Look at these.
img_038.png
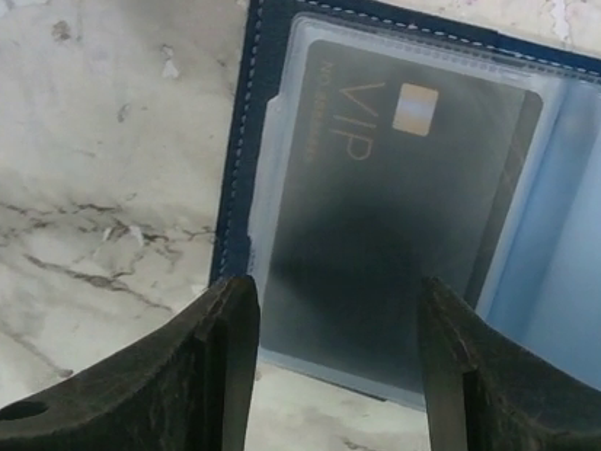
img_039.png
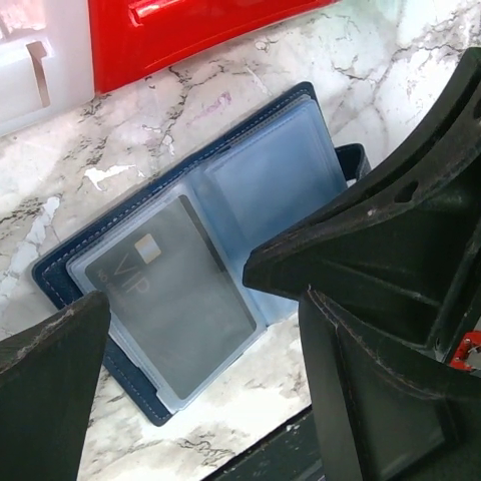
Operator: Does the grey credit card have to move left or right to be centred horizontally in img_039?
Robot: right
